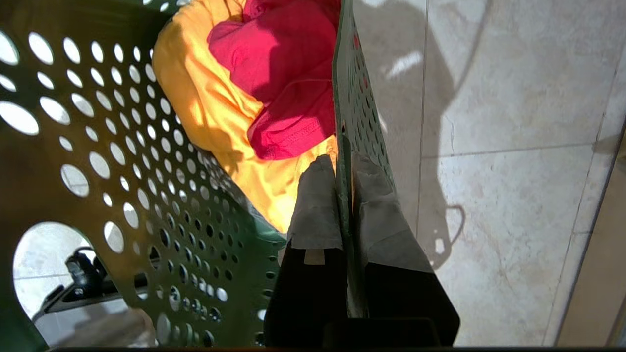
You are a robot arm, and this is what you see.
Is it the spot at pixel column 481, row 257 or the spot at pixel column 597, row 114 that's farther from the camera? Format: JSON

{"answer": "spot at pixel column 481, row 257"}

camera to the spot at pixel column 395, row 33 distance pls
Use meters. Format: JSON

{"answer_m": 0.535}

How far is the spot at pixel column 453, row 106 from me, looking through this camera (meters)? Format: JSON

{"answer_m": 0.585}

